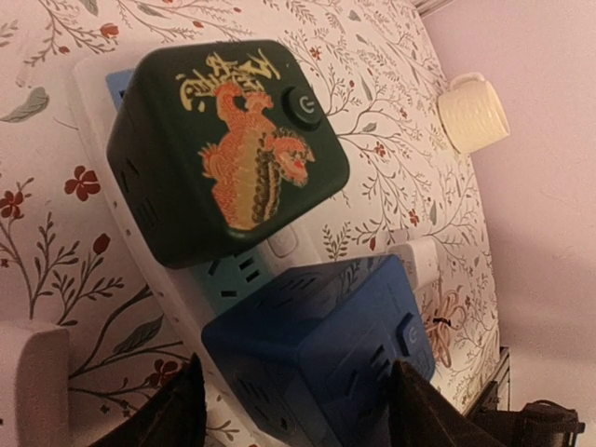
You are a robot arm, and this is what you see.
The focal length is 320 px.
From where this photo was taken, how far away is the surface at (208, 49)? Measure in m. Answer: 0.074 m
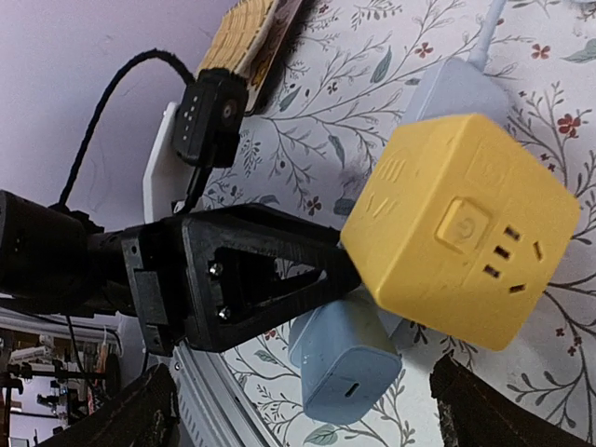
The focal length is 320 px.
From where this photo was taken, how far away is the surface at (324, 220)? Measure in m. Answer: 0.225 m
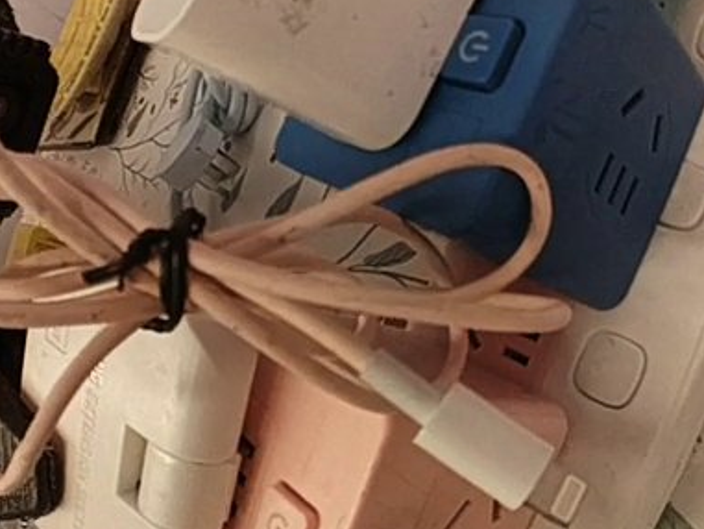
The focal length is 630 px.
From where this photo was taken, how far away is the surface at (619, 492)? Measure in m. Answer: 0.125 m
